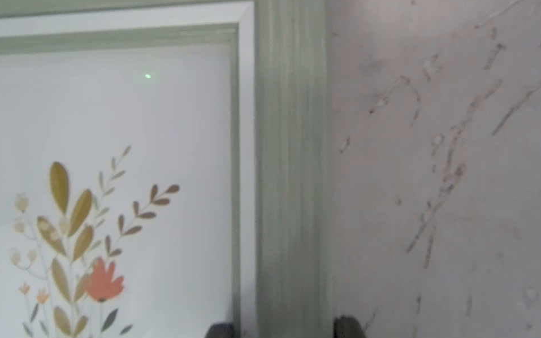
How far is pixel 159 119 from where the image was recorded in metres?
0.106

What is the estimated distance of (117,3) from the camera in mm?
103

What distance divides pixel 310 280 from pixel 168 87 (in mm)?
62

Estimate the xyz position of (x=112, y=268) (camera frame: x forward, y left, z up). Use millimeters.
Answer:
(108, 43, -25)

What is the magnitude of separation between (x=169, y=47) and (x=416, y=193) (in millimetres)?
78

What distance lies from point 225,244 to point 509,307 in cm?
7.4

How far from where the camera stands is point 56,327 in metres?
0.112

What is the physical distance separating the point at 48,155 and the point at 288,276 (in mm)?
74

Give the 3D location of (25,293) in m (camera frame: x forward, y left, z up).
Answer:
(0.114, 0.070, -0.032)

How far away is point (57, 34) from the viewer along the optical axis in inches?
4.14

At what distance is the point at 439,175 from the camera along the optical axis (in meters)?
0.099

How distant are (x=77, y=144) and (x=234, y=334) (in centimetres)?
6.4

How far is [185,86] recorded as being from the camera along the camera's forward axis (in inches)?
4.14

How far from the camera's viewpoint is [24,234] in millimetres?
112

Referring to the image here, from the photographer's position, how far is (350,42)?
9.9 centimetres

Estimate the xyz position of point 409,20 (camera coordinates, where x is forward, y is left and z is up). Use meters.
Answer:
(0.096, -0.037, 0.037)

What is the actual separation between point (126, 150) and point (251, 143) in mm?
35

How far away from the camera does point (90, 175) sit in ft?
0.351
